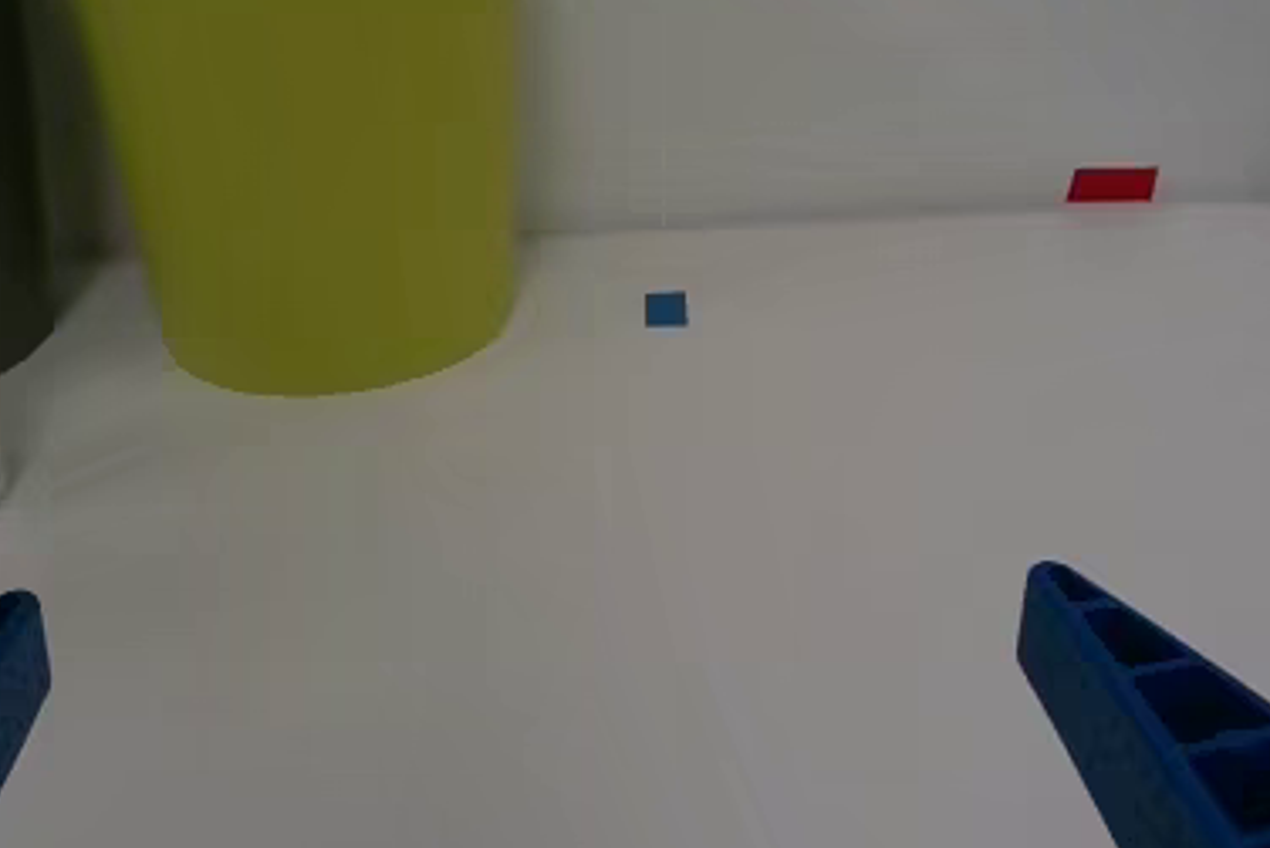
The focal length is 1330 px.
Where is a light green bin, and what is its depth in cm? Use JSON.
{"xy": [312, 89], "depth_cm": 49.1}
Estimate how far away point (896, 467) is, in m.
0.464
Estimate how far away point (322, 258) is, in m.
0.521
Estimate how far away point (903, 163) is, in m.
0.692
